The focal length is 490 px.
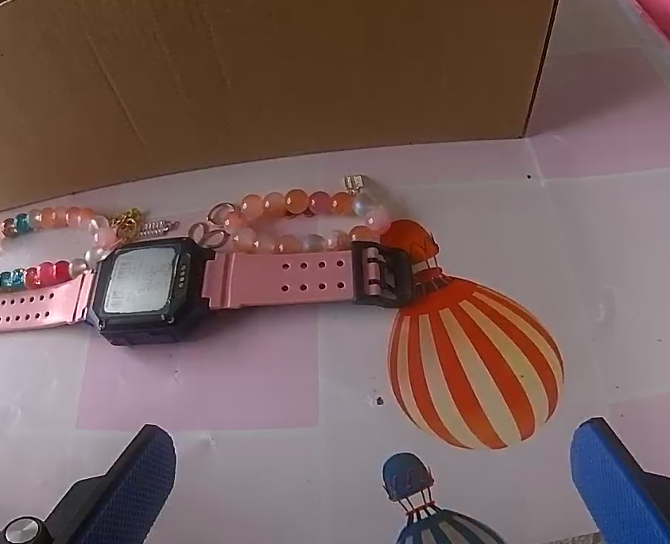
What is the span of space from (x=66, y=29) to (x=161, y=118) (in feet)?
0.186

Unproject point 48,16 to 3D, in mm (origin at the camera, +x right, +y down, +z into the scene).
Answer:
(-96, -85, 125)

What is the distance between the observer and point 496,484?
13.6 centimetres

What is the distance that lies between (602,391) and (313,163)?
0.148 m

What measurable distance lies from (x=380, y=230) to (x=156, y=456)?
115 millimetres

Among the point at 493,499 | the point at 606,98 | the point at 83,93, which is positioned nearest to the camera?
the point at 493,499

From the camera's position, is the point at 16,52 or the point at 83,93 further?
the point at 83,93

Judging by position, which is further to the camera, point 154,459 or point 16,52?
point 16,52

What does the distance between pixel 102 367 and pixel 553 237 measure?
185 mm

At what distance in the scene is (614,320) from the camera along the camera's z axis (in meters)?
0.159

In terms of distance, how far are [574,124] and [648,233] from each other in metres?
0.069

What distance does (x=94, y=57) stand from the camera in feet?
0.479

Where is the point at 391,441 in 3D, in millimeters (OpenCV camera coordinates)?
(18, 54, 148)

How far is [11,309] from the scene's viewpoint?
188 millimetres

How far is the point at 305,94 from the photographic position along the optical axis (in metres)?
0.175

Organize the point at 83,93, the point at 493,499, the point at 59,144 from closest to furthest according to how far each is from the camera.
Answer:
the point at 493,499 < the point at 83,93 < the point at 59,144

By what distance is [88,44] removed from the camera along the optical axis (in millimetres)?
139

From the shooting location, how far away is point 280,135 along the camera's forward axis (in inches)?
7.77

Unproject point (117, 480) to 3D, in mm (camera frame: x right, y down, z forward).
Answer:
(-45, 42, 87)

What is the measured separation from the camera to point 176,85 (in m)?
0.163

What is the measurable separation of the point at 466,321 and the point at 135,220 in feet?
0.471

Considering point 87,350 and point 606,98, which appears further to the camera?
point 606,98

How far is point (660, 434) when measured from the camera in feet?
0.440
